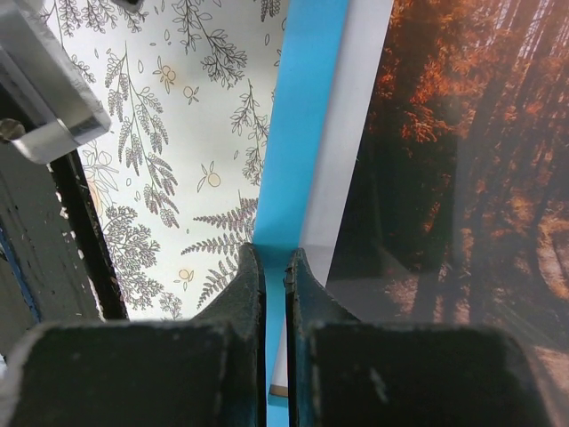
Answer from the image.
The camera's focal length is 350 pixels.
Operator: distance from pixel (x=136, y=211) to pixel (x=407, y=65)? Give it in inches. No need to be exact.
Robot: 7 in
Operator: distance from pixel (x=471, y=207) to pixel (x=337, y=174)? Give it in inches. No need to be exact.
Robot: 3 in
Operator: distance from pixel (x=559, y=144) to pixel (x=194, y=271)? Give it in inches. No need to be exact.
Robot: 9 in
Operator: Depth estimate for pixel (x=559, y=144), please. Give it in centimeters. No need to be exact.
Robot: 17 cm
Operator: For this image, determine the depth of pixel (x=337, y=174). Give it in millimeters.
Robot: 154 mm
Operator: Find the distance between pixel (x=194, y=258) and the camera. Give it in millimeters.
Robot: 235 mm
